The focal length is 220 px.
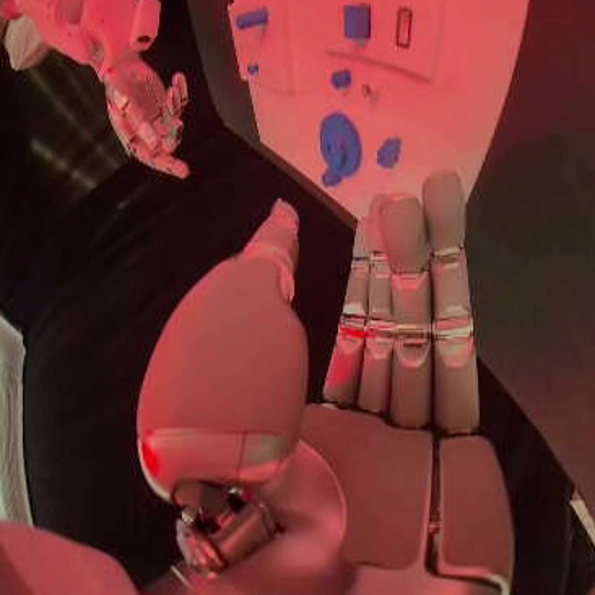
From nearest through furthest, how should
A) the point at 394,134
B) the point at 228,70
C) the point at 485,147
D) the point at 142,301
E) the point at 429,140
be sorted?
the point at 485,147 → the point at 429,140 → the point at 394,134 → the point at 228,70 → the point at 142,301

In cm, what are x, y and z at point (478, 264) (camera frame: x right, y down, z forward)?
(16.9, -2.3, 16.2)

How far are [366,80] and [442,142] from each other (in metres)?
0.080

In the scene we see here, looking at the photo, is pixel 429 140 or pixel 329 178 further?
pixel 329 178

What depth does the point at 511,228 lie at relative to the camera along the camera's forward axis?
0.383 ft

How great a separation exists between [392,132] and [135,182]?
110.5 centimetres

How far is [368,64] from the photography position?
13.8 centimetres

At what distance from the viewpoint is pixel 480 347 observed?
8.29 inches

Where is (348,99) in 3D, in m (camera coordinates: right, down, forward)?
(0.048, -0.154, 0.177)

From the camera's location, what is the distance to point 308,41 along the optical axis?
0.539 ft

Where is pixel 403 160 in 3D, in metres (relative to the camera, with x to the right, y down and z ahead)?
(0.095, -0.099, 0.168)

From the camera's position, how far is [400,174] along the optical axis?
18.0 centimetres

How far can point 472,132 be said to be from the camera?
106mm

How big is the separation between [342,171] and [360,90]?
0.079 m

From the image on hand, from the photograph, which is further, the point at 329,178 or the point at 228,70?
the point at 228,70

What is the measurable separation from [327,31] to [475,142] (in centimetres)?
15.2

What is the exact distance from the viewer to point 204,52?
1.181 ft

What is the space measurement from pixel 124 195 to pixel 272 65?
97.0cm

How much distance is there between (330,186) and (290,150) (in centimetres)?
9.9

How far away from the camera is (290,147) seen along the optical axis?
31.4cm

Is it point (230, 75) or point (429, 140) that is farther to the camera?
point (230, 75)

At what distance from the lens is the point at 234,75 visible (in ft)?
1.044

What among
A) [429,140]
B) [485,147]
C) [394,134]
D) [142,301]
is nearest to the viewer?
[485,147]
